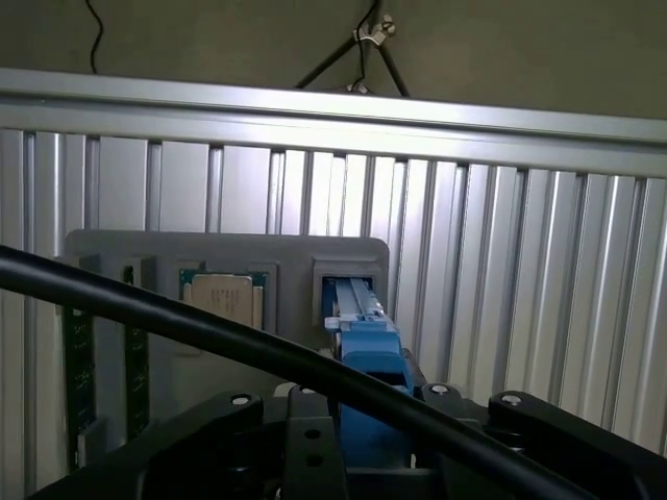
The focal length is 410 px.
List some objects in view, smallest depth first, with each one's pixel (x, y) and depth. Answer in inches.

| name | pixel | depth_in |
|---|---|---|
| green RAM module | [77, 325] | 9.8 |
| green RAM module | [136, 340] | 9.9 |
| black tripod | [376, 35] | 27.3 |

